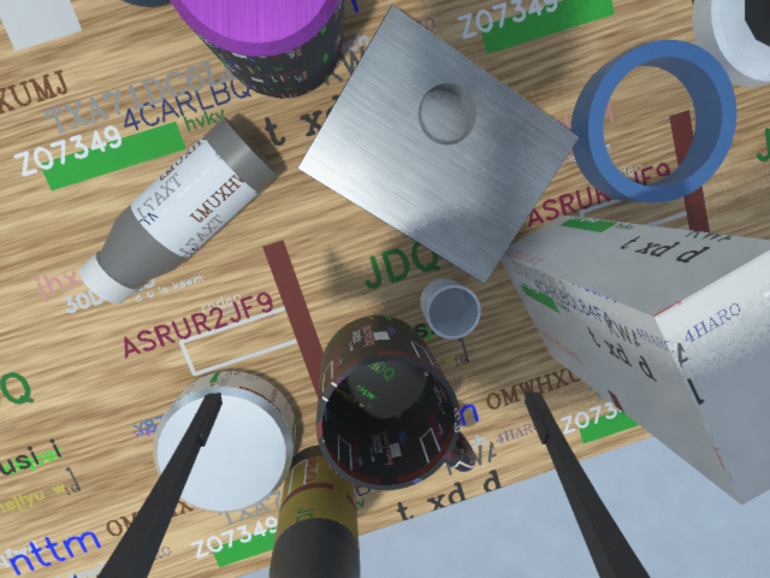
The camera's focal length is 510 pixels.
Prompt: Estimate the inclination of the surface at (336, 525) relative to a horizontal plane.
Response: 90 deg

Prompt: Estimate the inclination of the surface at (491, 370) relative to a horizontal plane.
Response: 0 deg

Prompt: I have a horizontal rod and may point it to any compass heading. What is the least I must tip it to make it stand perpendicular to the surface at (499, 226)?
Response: 90 deg

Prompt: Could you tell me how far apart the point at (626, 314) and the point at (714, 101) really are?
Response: 20.9 cm

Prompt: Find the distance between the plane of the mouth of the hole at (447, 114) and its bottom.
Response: 2.1 cm

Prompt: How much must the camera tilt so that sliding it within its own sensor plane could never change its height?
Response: 12 deg

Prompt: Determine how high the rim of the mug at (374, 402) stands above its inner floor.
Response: 8.0 cm

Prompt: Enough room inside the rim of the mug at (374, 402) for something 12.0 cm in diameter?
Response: Nope

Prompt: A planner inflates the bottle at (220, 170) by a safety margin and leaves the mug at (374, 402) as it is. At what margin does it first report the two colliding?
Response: 9.7 cm

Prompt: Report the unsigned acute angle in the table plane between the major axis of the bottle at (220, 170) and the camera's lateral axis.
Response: 41 deg

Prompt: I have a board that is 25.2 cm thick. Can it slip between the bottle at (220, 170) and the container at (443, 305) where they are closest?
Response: Nope

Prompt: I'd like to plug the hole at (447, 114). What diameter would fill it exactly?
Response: 3.3 cm

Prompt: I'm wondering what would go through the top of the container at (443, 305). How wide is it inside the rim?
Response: 3.0 cm

